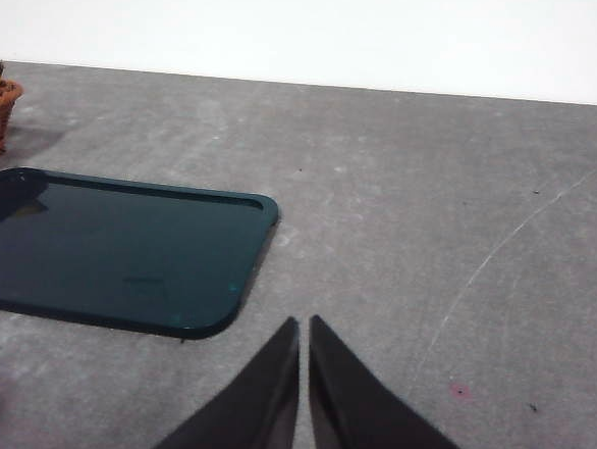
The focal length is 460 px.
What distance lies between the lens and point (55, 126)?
0.544m

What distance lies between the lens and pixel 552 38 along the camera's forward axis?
618 millimetres

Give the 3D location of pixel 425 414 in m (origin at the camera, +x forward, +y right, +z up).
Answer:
(0.235, 0.064, -0.097)

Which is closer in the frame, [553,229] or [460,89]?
[553,229]

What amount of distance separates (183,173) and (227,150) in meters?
0.068

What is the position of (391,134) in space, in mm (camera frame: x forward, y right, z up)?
(549, 112, 108)

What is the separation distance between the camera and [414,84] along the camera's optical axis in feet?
2.236

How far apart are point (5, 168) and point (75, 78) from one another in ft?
1.021

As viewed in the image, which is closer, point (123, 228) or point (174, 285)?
point (174, 285)

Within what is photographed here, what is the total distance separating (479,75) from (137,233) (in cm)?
53.7

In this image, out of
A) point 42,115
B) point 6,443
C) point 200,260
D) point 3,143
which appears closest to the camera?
point 6,443

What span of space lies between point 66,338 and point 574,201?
1.395ft

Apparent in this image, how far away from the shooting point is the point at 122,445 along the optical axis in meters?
0.219

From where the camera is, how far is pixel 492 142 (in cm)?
53.4

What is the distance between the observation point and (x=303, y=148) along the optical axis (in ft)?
1.670

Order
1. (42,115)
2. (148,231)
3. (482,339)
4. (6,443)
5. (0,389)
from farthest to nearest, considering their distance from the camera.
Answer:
(42,115) → (148,231) → (482,339) → (0,389) → (6,443)

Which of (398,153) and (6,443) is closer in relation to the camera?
(6,443)

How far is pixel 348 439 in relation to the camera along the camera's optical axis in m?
0.071

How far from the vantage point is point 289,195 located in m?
0.420

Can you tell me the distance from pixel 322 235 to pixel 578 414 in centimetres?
20.2

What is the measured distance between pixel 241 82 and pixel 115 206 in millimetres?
385

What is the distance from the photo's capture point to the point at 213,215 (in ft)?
1.250

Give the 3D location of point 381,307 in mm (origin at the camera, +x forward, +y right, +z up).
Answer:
(300, 54, -54)
